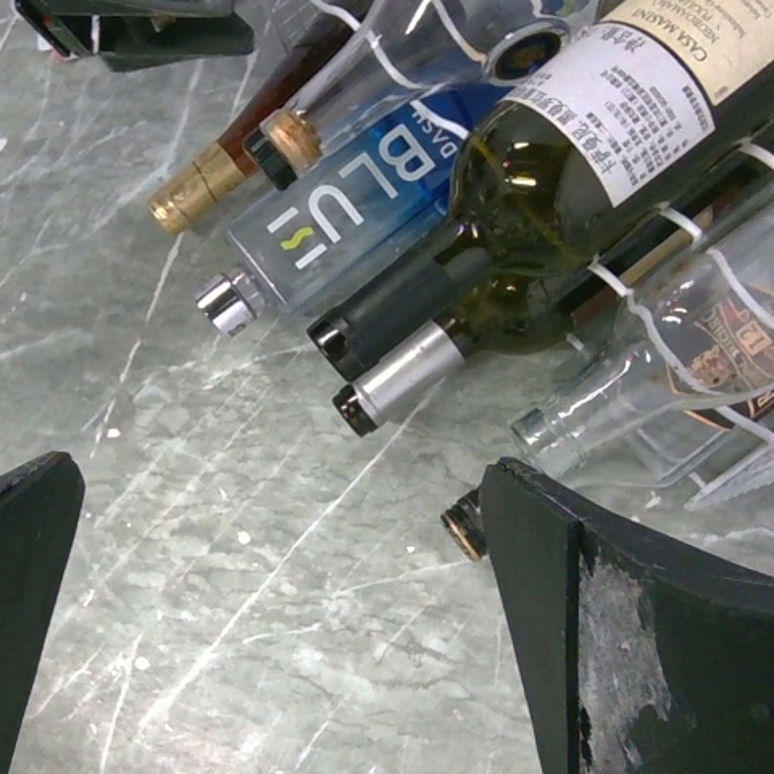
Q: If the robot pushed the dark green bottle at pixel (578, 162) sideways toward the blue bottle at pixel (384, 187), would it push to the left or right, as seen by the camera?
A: left
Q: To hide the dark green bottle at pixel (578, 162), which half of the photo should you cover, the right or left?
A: right
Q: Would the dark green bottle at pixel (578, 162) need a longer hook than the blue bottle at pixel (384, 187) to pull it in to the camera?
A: no
